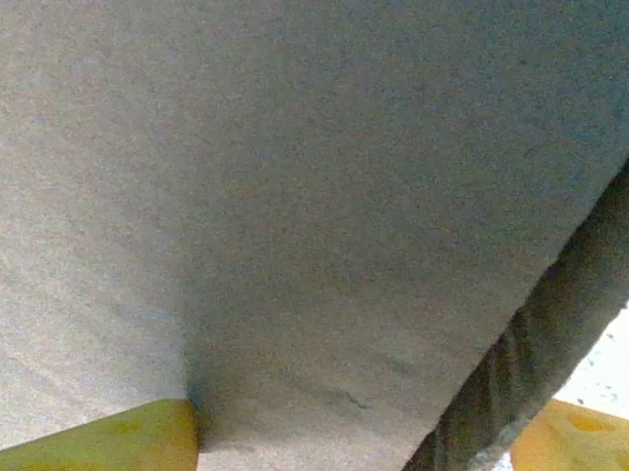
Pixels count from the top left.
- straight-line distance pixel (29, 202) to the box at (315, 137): 5.7cm.
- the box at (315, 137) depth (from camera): 8.3cm.
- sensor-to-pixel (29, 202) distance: 10.2cm.
